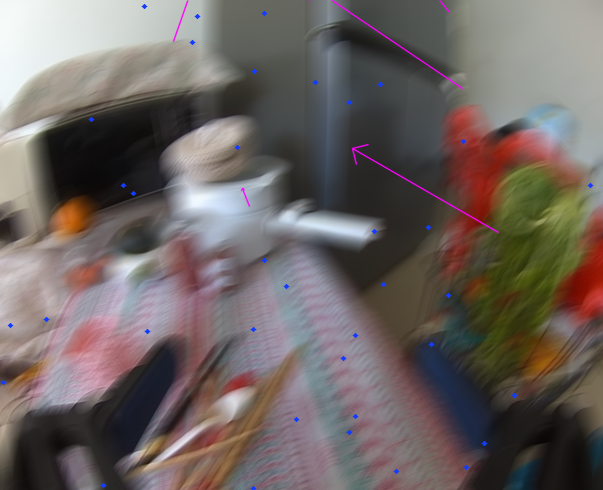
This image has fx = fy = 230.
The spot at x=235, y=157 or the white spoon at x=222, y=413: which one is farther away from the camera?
The spot at x=235, y=157.

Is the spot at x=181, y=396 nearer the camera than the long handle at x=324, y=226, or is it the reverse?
The spot at x=181, y=396.

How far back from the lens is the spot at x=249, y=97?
760 mm.

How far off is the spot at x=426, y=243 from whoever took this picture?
1355 mm.

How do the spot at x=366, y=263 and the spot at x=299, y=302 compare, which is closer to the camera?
The spot at x=299, y=302.

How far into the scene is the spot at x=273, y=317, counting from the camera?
465 mm.

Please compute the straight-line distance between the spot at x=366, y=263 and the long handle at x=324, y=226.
429 mm.

